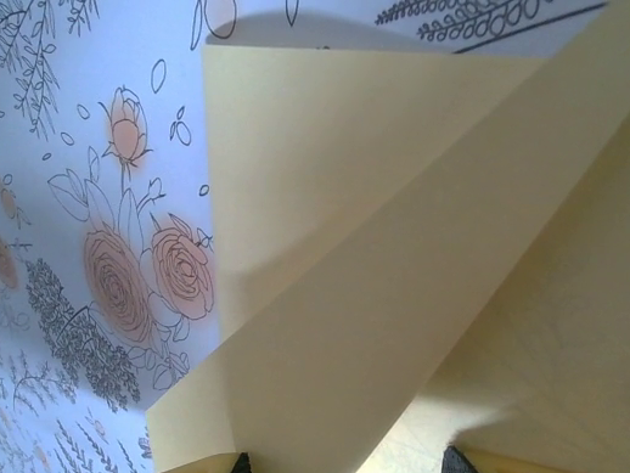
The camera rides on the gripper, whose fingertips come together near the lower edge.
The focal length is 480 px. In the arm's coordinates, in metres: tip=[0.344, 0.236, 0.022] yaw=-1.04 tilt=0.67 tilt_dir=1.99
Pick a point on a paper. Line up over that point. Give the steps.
Paper: pixel (308, 386)
Spot straight below the gripper: (354, 471)
Offset right in the picture ≈ -0.007 m
Offset up in the picture ≈ 0.019 m
Picture right, in the arm's axes = (cos(yaw), sin(yaw)) = (cos(-1.04), sin(-1.04)) = (0.506, -0.862)
Picture up, in the arm's axes = (-sin(yaw), cos(yaw)) = (0.862, 0.506)
Move = offset right × picture right + offset up × picture up = -0.007 × (0.506, -0.862) + 0.019 × (0.862, 0.506) = (0.013, 0.016) m
Target = tip + move = (0.344, 0.236) + (0.013, 0.016) = (0.357, 0.252) m
Length of the move = √(0.013² + 0.016²) = 0.021 m
Lined up before the move (within 0.02 m)? 0.021 ≥ 0.02, so no
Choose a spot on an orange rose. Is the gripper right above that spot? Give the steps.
Orange rose: pixel (118, 286)
Spot straight below the gripper: (354, 471)
Offset right in the picture ≈ -0.103 m
Offset up in the picture ≈ 0.014 m
Picture right, in the arm's axes = (cos(yaw), sin(yaw)) = (cos(-1.04), sin(-1.04)) = (0.506, -0.862)
Picture up, in the arm's axes = (-sin(yaw), cos(yaw)) = (0.862, 0.506)
Move = offset right × picture right + offset up × picture up = -0.103 × (0.506, -0.862) + 0.014 × (0.862, 0.506) = (-0.040, 0.096) m
Target = tip + move = (0.344, 0.236) + (-0.040, 0.096) = (0.304, 0.332) m
Length of the move = √((-0.040)² + 0.096²) = 0.104 m
Lined up (within 0.02 m)? 0.104 ≥ 0.02, so no
